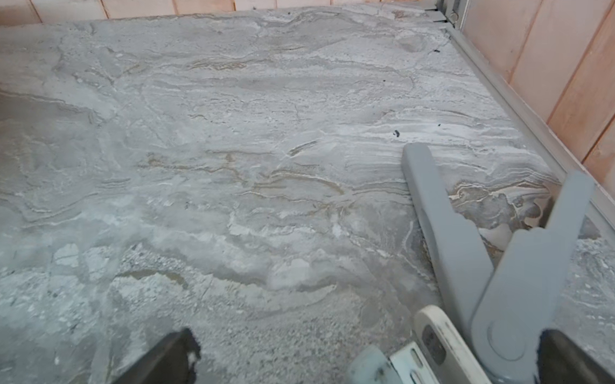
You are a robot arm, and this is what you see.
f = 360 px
**Find the distance between the point at column 312, row 300 and the point at column 96, row 168. In cm, please. No need to be exact.**
That's roughly 18 cm.

**How far apart, point to point, are the point at column 396, row 210 and the point at column 24, row 90, in cm? No need to be exact.**
roughly 32 cm

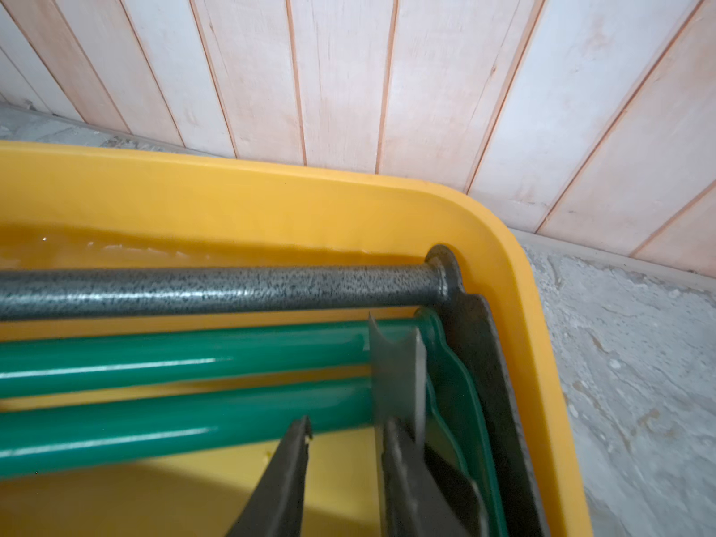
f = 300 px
**Find the distance between the point at column 418, row 239 and the point at column 146, row 109. In cm, please. No need to be exact.**
That's roughly 34 cm.

**How far apart, point to point, are the point at column 155, row 70 and the point at column 568, row 18, in cm? No need to be exact.**
roughly 33 cm

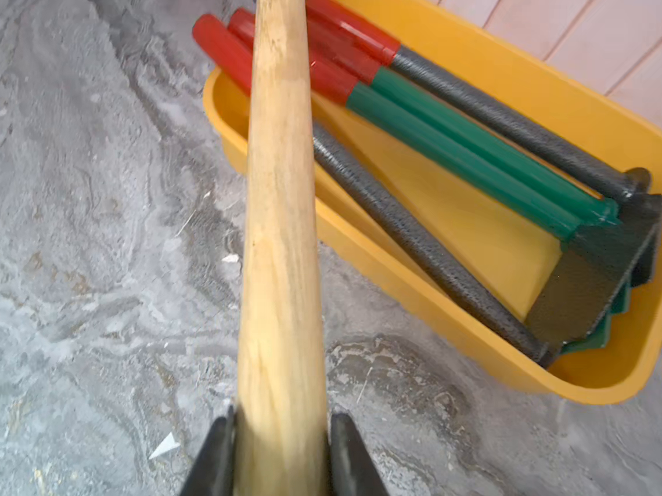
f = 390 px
**Find the distance between the point at column 544, row 261 and the point at column 653, row 401. In cm, please. No need to be exact.**
That's roughly 12 cm.

**How far apart, point to point, are the point at column 166, row 317 and the point at column 386, row 96, in cm? No need to be exact.**
roughly 25 cm

